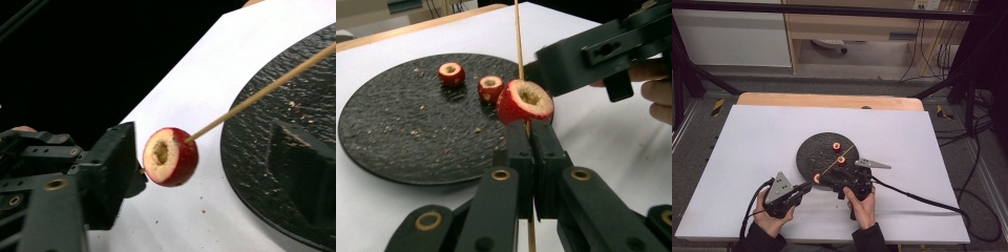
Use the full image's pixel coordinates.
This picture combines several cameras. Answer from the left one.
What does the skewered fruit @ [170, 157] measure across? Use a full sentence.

For the skewered fruit @ [170, 157], the width is 3.0cm.

